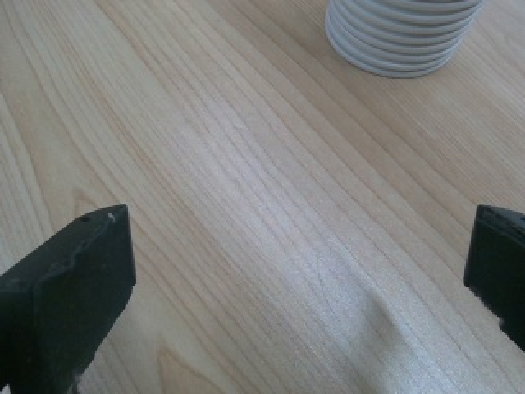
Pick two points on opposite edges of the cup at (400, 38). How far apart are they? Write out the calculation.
True size ≈ 6.4 cm
Endpoints: (328, 38), (461, 38)
Apparent size = 461 - 328 = 133 px
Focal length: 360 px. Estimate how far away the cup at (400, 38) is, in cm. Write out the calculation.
Depth = focal length · true size / apparent size = 360 · 6.4 / 133 = 17.3 cm
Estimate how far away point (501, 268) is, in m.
0.079
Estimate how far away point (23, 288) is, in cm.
5.6
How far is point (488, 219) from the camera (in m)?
0.083
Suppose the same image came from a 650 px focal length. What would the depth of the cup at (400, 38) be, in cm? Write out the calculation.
Depth = focal length · true size / apparent size = 650 · 6.4 / 133 = 31.3 cm
